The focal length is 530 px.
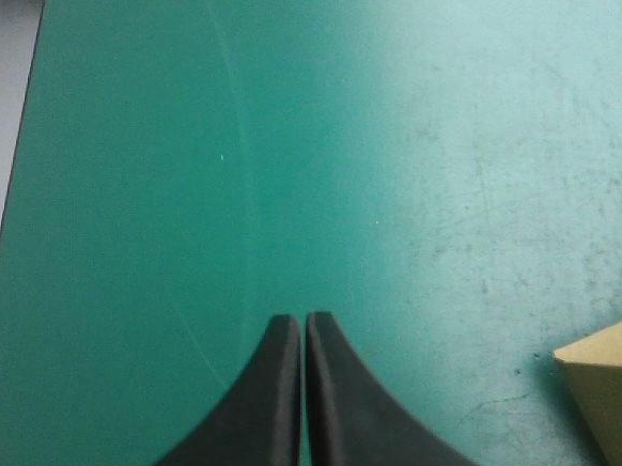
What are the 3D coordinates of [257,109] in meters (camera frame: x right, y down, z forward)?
(-0.038, -0.088, 0.372)

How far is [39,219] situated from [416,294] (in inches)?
10.63

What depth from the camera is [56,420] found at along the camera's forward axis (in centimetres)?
33.8

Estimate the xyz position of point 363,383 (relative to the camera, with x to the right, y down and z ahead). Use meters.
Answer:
(0.009, 0.024, 0.087)

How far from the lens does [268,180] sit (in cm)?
35.6

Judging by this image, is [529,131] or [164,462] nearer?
[164,462]

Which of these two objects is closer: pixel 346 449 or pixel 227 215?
pixel 346 449

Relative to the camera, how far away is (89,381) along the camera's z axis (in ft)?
1.12

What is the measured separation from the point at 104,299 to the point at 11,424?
95 millimetres

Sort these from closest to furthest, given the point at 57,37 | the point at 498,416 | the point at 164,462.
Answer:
the point at 164,462
the point at 498,416
the point at 57,37

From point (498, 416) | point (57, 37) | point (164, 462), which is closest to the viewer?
point (164, 462)

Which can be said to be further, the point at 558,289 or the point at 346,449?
the point at 558,289

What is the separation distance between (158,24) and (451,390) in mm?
338

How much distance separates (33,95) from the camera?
0.41 metres

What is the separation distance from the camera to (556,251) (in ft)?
1.02

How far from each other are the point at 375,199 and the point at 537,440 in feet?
0.53

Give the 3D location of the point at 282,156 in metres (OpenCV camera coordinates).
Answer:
(-0.019, -0.052, 0.359)

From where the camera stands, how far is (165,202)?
1.199ft

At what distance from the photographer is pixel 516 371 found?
0.30m

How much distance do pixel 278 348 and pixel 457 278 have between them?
0.24m

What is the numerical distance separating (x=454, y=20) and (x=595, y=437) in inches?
10.52

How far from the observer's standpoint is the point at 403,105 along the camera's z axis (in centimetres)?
35.3

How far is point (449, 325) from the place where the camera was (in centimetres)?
31.1
